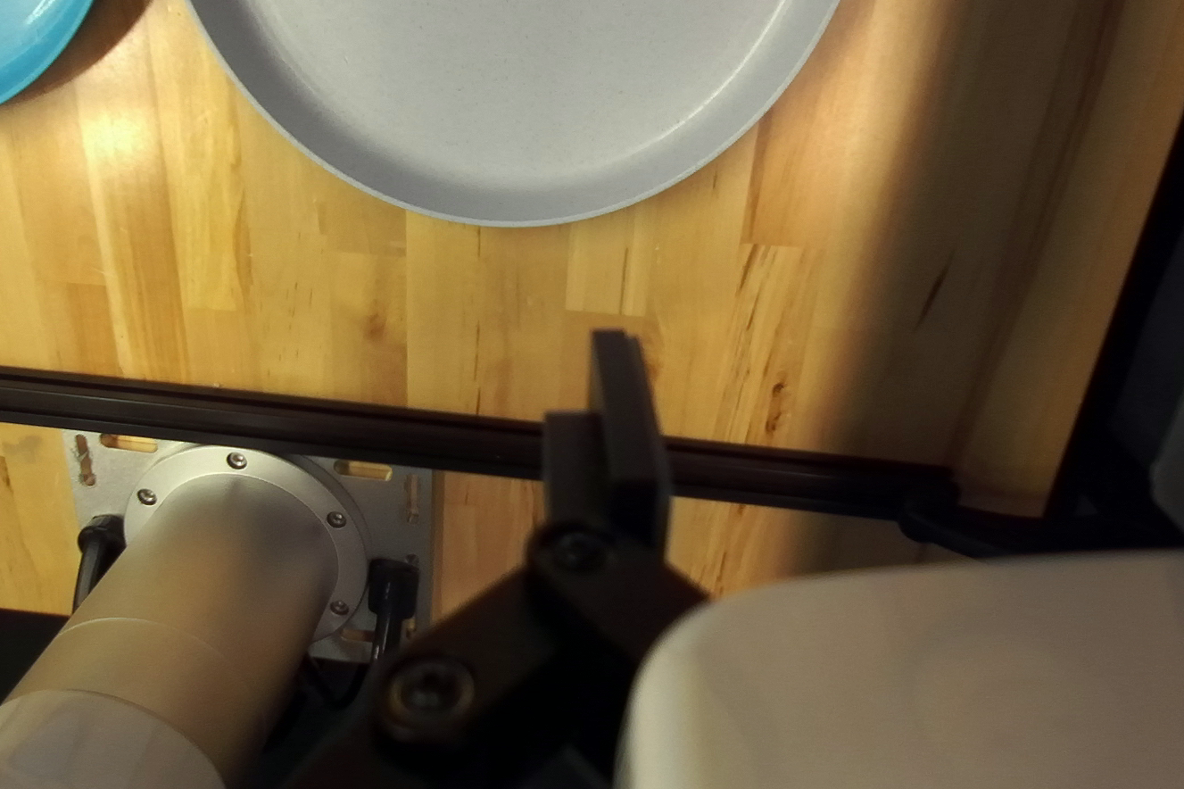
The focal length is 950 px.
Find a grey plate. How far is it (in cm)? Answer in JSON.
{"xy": [522, 68], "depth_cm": 36.7}
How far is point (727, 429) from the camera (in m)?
0.435
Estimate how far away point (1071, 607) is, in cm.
7.5
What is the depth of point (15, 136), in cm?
40.9
